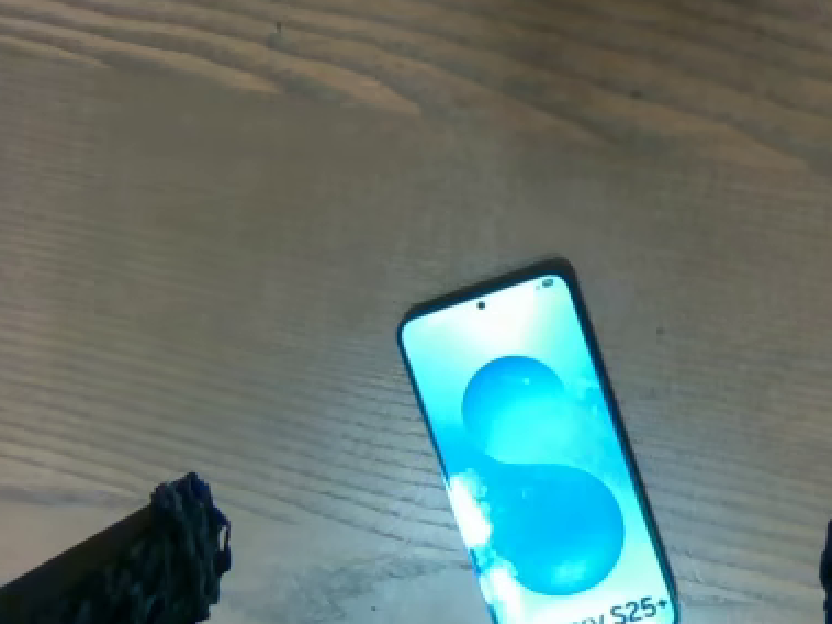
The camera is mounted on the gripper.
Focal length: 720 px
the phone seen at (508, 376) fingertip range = 195 millimetres.
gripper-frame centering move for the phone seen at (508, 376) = 5 millimetres to the left, then 88 millimetres down.
